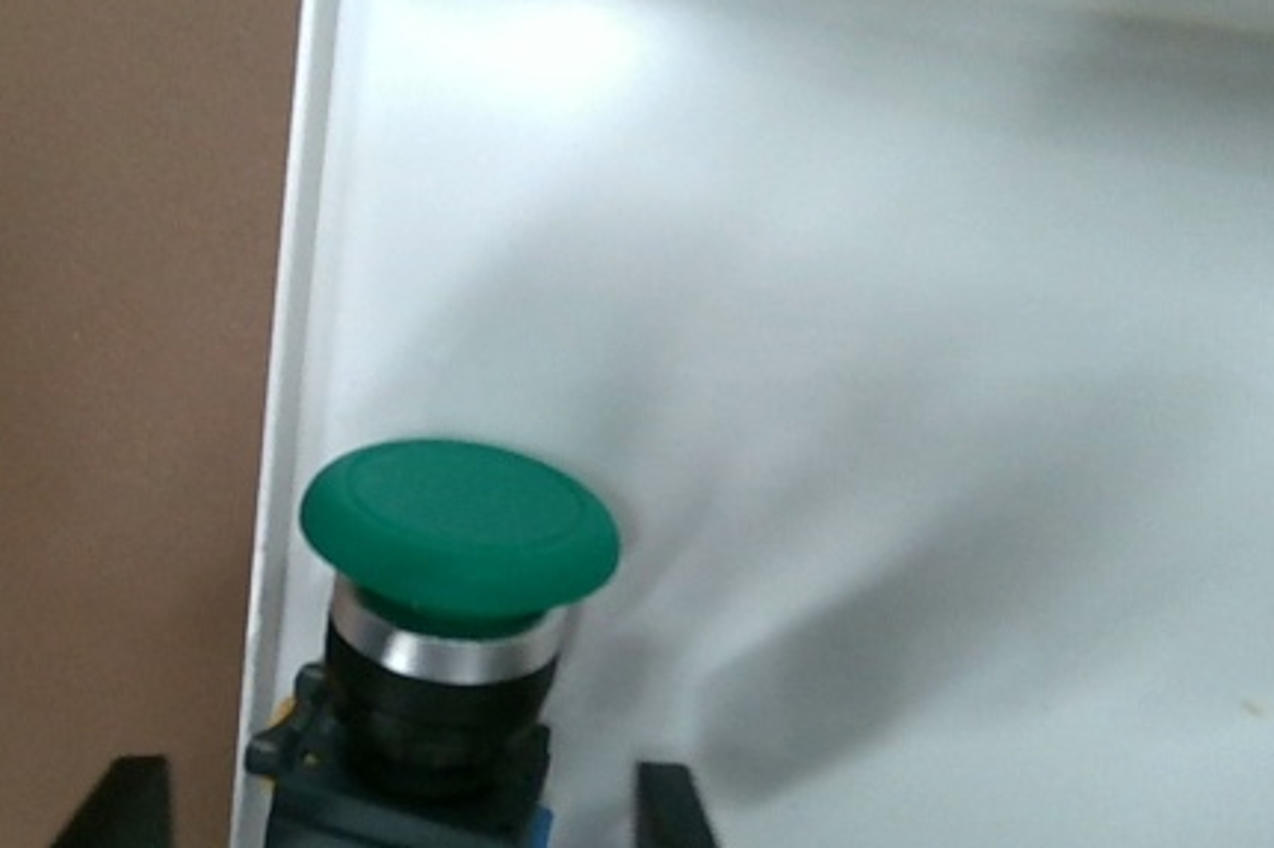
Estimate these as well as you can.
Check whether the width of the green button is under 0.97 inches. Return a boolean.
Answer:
False
